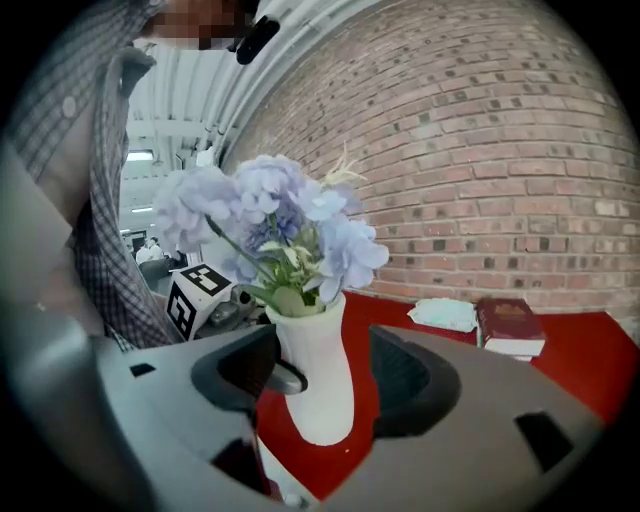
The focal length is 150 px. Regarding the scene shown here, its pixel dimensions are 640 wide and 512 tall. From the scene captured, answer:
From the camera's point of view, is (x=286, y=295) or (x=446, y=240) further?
(x=446, y=240)

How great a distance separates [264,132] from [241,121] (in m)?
0.853

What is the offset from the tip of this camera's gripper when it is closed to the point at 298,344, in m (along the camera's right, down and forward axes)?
(-0.010, 0.025, 0.012)

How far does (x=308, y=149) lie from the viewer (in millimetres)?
783

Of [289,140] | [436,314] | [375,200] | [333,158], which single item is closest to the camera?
[436,314]

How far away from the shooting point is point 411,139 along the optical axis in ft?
1.389

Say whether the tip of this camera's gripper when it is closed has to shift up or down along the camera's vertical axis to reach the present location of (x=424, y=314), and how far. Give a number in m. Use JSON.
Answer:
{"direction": "down", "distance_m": 0.128}

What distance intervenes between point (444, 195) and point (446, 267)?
24.5 centimetres

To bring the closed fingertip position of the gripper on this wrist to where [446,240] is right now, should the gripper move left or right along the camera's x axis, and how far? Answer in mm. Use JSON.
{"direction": "right", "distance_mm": 439}

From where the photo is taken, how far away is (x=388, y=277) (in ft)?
1.951

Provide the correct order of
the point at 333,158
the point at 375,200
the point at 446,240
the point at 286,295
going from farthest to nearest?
the point at 333,158, the point at 375,200, the point at 446,240, the point at 286,295

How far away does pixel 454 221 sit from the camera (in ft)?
1.284

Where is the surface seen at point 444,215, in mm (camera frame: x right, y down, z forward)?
(421, -129, 411)

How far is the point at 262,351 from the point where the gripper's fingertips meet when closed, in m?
0.040

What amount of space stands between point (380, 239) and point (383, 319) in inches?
12.30

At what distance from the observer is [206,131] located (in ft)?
4.268

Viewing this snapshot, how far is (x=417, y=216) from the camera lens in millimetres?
477

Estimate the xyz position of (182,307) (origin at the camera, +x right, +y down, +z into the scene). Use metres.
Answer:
(-0.145, 0.057, 0.124)

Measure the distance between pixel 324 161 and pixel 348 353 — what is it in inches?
32.87

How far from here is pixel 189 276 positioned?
0.147m

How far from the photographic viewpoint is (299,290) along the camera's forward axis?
108 millimetres

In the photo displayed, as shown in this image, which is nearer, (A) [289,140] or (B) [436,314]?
(B) [436,314]

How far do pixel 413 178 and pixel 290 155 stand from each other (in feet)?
2.599

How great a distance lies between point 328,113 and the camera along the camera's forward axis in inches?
25.10

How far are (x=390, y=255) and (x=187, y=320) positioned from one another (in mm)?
627

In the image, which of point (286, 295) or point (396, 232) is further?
point (396, 232)

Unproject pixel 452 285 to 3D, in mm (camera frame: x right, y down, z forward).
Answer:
(467, 110, 420)
